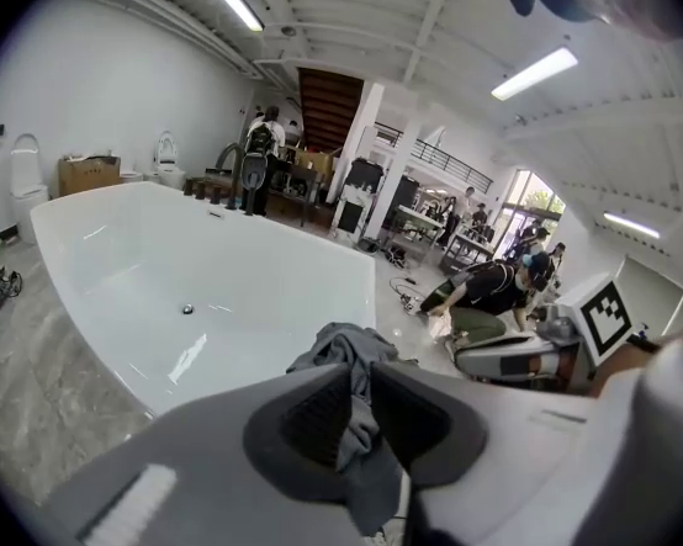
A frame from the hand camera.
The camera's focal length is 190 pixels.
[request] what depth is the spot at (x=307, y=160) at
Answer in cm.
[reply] 266.4 centimeters.
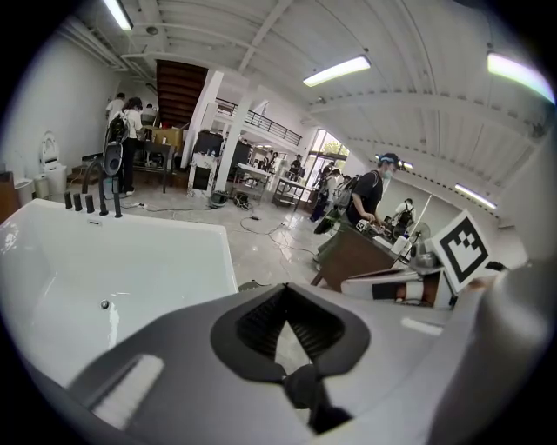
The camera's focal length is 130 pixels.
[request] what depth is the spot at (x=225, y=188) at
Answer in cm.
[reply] 291.1 centimeters.
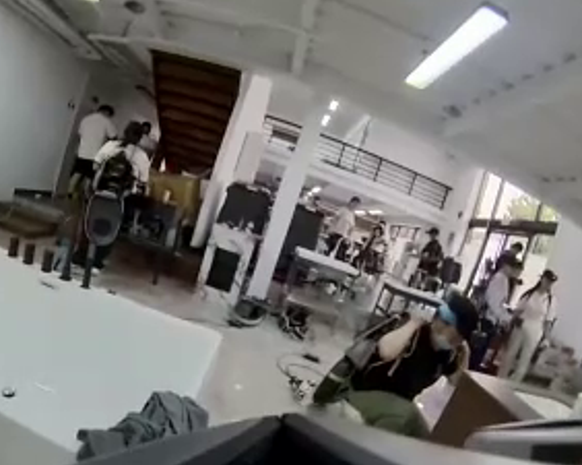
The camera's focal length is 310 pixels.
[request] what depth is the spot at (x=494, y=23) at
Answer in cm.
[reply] 145.7 centimeters.
